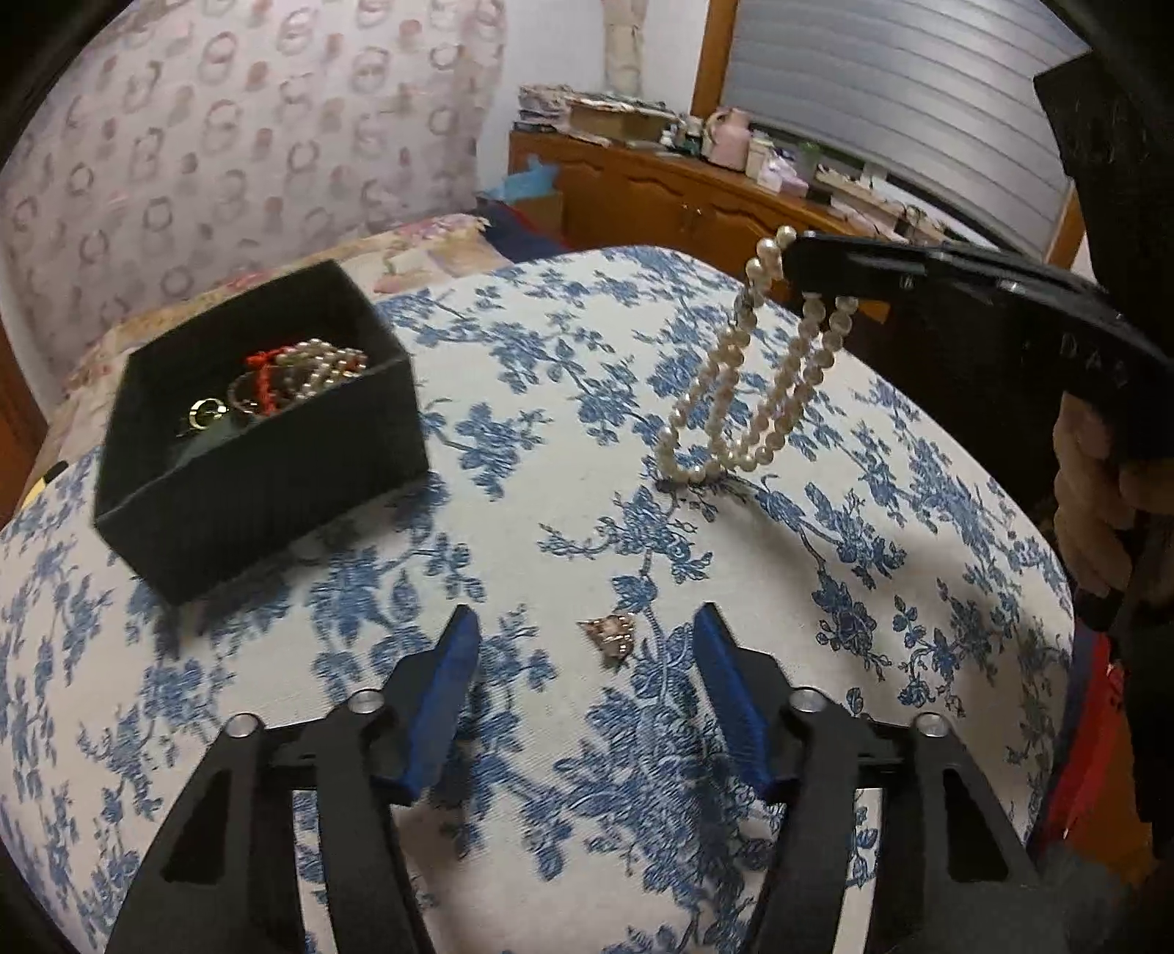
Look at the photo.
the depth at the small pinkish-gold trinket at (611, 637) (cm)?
Around 14.2 cm.
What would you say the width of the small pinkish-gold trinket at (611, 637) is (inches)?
Something like 0.6 in.
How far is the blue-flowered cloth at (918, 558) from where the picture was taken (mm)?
Roughly 176 mm.
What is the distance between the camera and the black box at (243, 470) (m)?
0.113 m from the camera.
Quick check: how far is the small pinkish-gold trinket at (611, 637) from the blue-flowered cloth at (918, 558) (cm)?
Just about 15.9 cm.
